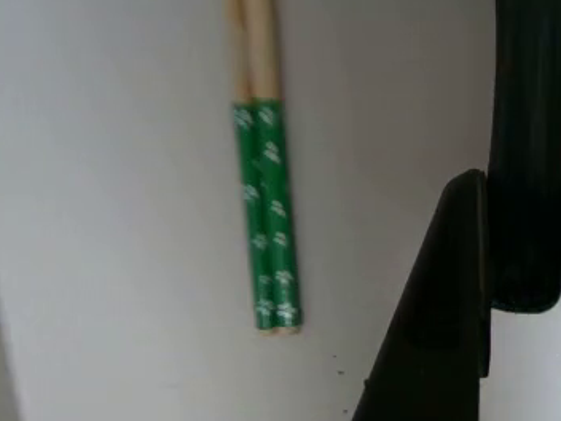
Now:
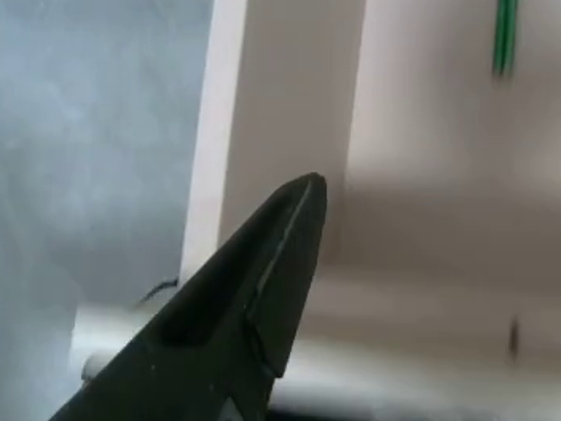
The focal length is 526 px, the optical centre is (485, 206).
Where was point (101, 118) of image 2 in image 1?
out of view
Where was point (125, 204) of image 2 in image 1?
out of view
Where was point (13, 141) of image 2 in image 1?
out of view
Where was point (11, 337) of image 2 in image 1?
out of view
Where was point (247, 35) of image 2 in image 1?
out of view
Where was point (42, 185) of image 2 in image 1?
out of view
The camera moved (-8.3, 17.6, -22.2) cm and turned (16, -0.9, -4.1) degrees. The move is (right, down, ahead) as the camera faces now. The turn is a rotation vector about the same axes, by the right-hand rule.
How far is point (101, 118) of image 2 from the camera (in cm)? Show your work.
In image 1: out of view, so can't triangulate
Depth by eye ≈ 92.6 cm
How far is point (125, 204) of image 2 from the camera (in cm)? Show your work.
In image 1: out of view, so can't triangulate
Depth by eye ≈ 91.4 cm
